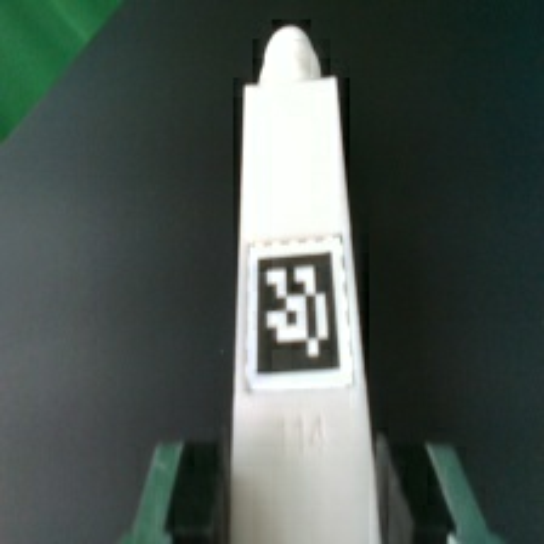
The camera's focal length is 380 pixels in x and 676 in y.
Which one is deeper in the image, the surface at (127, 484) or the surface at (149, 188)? the surface at (149, 188)
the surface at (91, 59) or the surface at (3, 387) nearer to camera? the surface at (3, 387)
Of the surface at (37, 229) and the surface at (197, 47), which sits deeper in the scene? the surface at (197, 47)
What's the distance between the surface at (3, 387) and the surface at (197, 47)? ~12.0 centimetres
